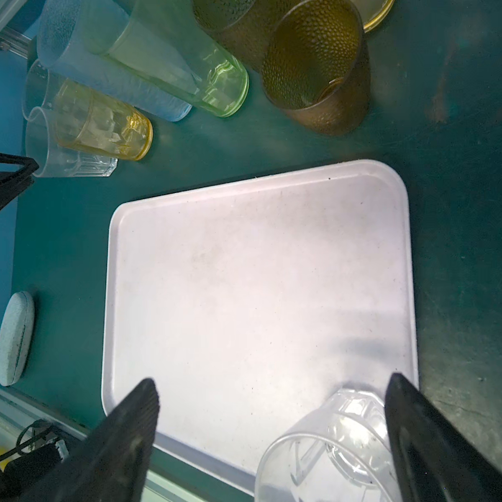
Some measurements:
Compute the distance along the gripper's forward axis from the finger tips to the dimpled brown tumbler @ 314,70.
About 20.8cm.
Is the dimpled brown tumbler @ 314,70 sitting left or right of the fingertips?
Right.
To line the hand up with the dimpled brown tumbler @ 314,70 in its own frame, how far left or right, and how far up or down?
Right 4.5cm / up 9.3cm.
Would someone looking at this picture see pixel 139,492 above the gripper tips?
No.
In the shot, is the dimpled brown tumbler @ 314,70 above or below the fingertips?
Above.
